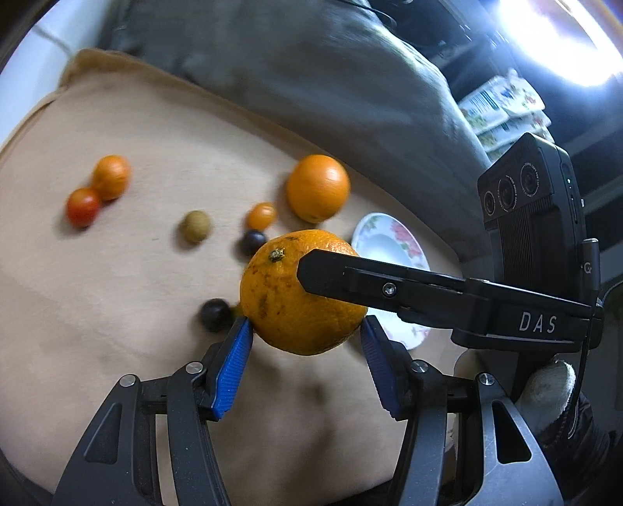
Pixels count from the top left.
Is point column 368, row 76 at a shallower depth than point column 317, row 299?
no
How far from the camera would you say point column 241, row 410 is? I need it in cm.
16.6 centimeters
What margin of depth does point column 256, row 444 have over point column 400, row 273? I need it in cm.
7.6 centimeters
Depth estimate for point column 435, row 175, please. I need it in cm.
31.6 centimeters
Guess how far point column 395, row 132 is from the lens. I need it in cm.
25.4 centimeters
